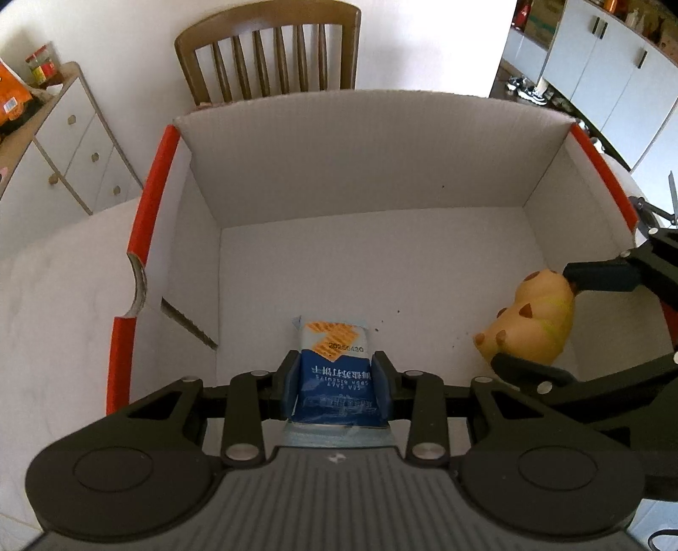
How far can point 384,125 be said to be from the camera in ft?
0.572

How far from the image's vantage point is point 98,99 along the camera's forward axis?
0.588 m

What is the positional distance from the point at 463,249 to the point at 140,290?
0.220 meters

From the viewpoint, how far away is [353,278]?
0.733ft

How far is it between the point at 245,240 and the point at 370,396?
6.15 inches

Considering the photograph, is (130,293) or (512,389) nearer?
(512,389)

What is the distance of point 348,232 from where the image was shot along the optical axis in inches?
9.47

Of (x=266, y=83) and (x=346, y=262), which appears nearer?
(x=346, y=262)

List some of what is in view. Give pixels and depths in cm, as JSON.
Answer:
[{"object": "white cardboard box", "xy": [360, 161], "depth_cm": 20.0}, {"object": "blue-and-orange biscuit packet", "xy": [333, 352], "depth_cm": 15.0}, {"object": "wooden chair", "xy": [282, 60], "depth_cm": 68.4}]

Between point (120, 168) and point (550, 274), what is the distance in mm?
1043

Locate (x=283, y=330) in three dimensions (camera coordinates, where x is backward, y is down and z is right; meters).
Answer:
(-0.207, 0.032, -0.035)

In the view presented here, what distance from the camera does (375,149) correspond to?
19.1cm

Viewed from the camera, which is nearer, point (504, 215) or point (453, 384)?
point (453, 384)

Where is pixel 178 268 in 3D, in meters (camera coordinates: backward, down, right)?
(-0.150, -0.007, -0.082)

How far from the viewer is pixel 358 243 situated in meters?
0.236

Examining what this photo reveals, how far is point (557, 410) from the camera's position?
0.094 m

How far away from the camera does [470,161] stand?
204 millimetres

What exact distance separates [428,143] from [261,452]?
197 millimetres
